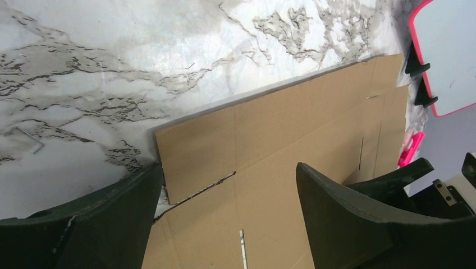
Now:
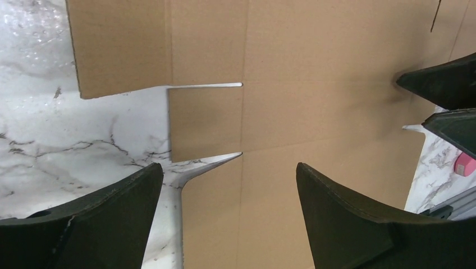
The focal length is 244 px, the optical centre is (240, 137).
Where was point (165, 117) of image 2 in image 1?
out of view
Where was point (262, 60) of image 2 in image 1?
out of view
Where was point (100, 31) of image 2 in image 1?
out of view
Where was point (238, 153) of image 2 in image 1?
out of view
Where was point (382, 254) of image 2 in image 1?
on the gripper
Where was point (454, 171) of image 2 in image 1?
hidden
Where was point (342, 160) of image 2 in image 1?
out of view
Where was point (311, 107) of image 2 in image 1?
out of view
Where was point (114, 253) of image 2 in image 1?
on the gripper
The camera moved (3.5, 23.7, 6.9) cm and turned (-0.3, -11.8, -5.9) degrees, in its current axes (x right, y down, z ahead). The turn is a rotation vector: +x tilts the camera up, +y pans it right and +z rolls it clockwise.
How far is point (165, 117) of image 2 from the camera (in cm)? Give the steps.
Match in image 1: out of view, so can't triangulate
Estimated depth: about 17.0 cm
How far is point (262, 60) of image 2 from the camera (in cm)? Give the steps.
Match in image 1: out of view, so can't triangulate
Estimated depth: about 19.3 cm
